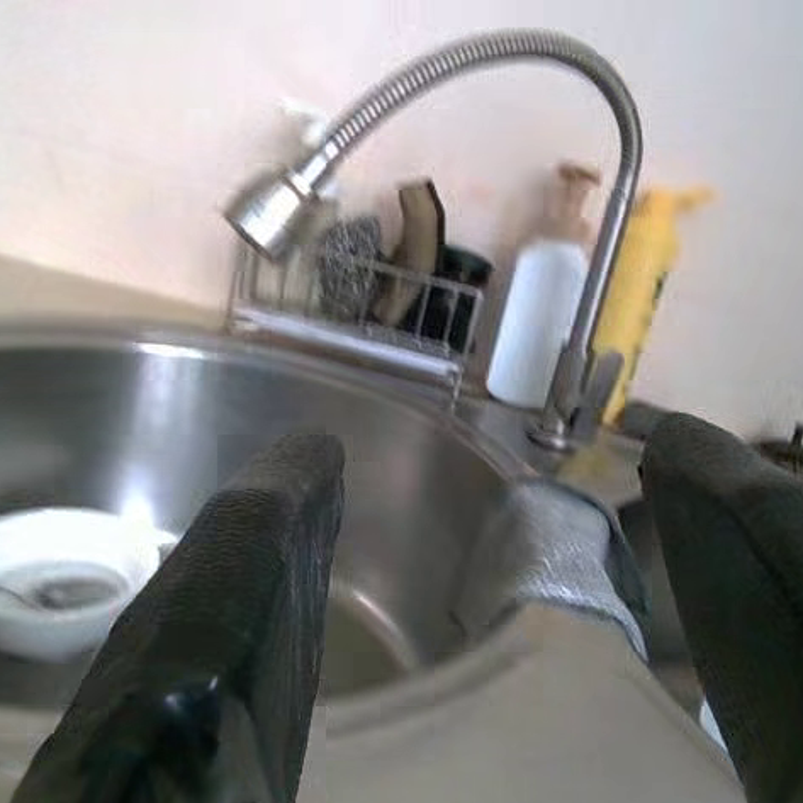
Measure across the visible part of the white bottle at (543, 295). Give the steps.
True size ≈ 18.8 cm
Opposite edges: (514, 405), (579, 167)
Size in pixels = √((579 - 514)² + (405 - 167)²) = 247 px
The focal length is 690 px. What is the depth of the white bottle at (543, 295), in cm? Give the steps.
Distance = focal length · true size / size in pixels = 690 · 18.8 / 247 = 52.5 cm
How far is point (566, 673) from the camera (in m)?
0.253
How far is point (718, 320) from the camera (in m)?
0.572
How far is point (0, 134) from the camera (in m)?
0.601
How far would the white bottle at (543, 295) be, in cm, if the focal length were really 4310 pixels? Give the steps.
Distance = focal length · true size / size in pixels = 4310 · 18.8 / 247 = 328.0 cm
